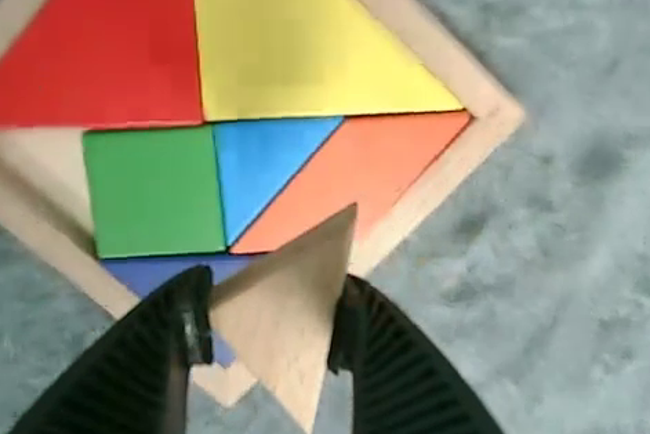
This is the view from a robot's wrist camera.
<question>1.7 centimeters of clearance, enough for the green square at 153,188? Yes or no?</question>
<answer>no</answer>
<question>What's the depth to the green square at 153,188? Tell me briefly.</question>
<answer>Approximately 17.1 centimeters.</answer>
